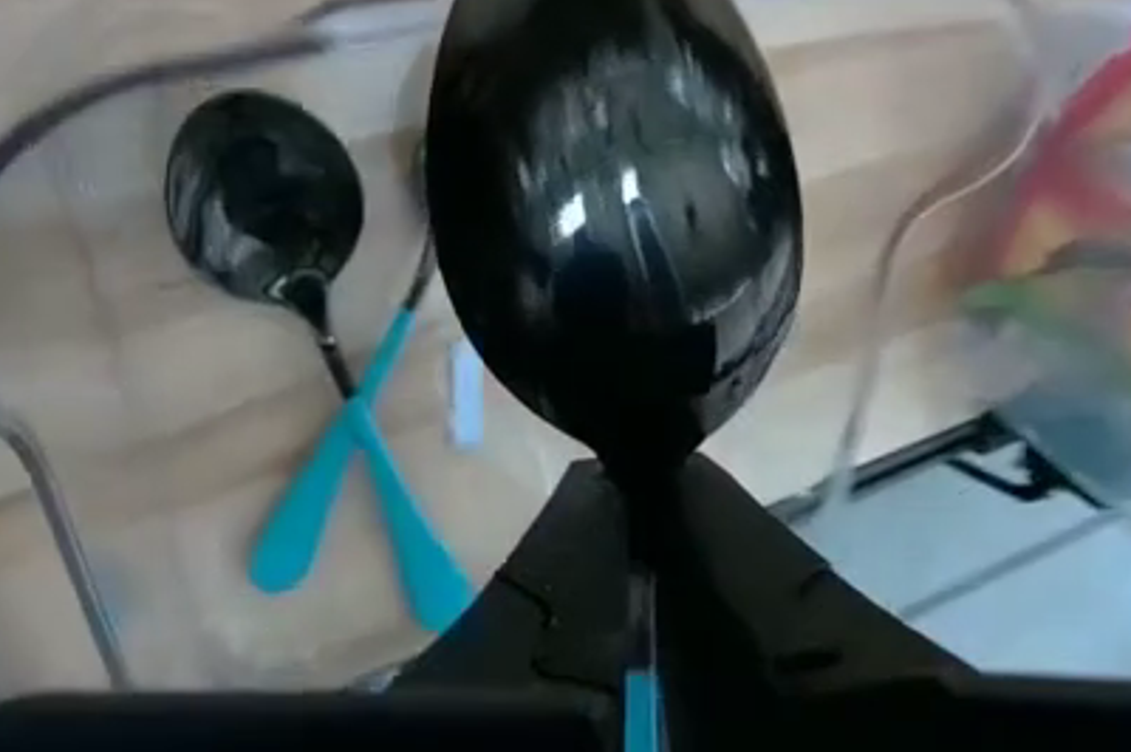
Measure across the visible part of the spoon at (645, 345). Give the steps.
True span ~ 3.4 cm
Opposite edges: (512, 389), (797, 297)
Span in pixels = sqrt((797 - 512)**2 + (389 - 297)**2) = 299 px
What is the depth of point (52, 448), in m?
0.23
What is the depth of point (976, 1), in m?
0.27
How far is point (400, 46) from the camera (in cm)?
21.1
